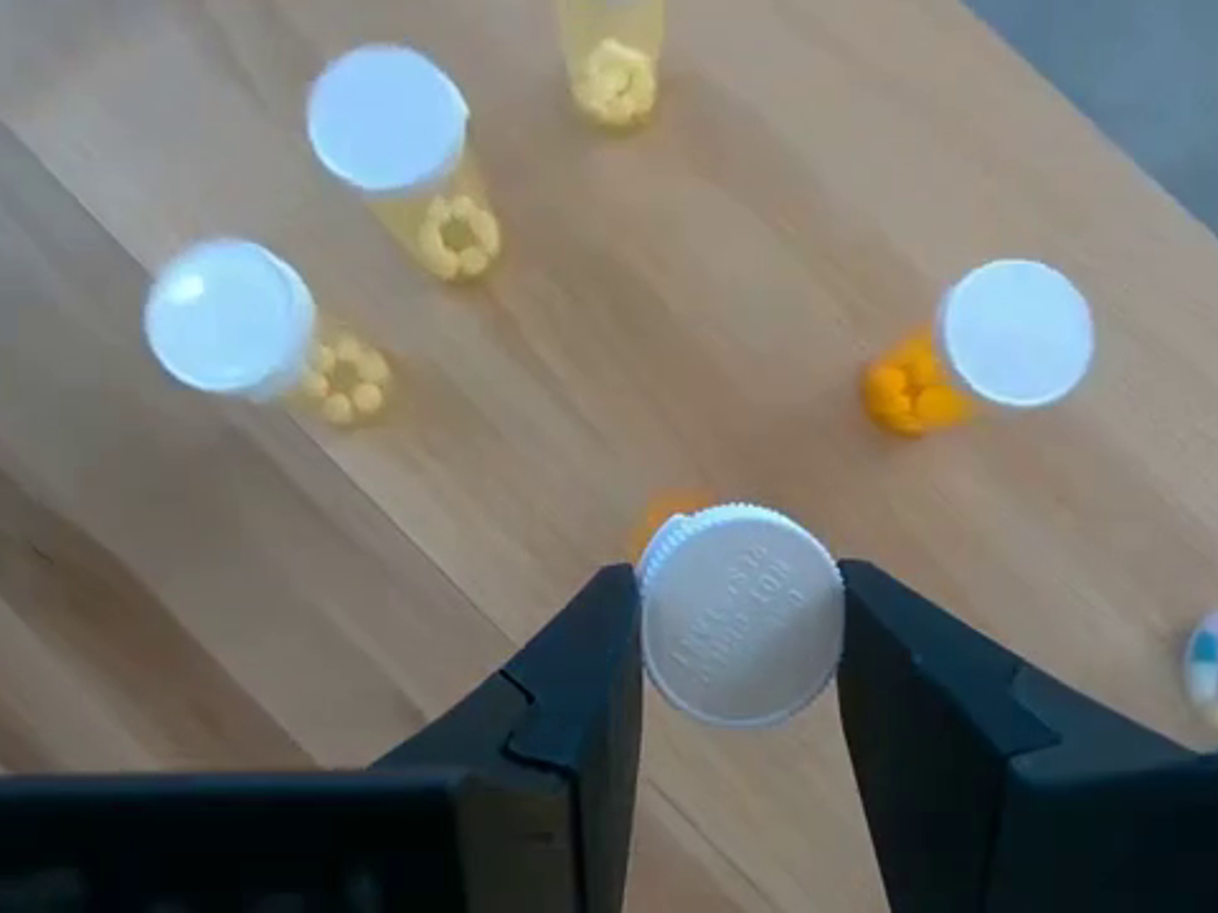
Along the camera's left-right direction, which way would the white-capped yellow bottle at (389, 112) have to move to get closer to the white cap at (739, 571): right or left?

right

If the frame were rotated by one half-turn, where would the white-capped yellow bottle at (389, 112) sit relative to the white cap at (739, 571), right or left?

right

